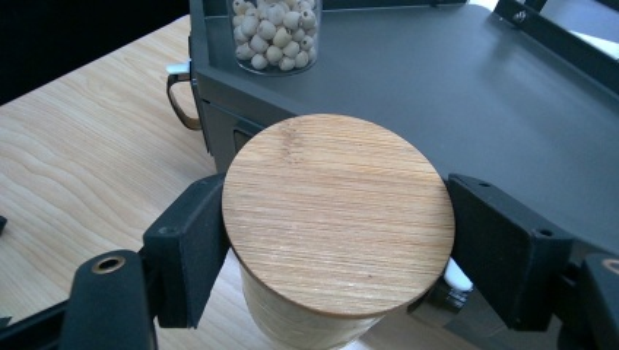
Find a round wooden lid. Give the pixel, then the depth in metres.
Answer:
[336,212], 0.085 metres

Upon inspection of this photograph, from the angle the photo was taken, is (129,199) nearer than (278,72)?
No

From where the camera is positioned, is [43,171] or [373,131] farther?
[43,171]

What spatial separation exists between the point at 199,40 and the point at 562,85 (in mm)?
270

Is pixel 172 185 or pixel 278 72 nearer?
pixel 278 72

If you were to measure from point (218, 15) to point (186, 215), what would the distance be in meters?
0.266

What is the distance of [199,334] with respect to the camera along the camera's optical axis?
232 mm

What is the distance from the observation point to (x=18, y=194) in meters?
0.300

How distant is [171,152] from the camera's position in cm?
34.2

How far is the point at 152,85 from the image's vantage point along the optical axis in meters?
0.414

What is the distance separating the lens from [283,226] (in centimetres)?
8.1

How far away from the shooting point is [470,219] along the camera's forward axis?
0.084 metres

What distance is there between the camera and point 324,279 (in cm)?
7.4

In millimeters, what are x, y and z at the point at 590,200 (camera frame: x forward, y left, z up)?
(167, -150, -14)

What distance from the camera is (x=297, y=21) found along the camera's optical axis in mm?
201

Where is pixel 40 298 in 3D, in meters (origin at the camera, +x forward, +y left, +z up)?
(0.243, 0.207, -0.096)

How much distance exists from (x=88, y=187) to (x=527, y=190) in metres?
0.362

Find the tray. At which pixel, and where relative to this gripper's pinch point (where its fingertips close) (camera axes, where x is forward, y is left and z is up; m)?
(451, 94), offset (0.111, -0.092, 0.064)

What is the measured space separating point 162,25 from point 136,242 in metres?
1.258
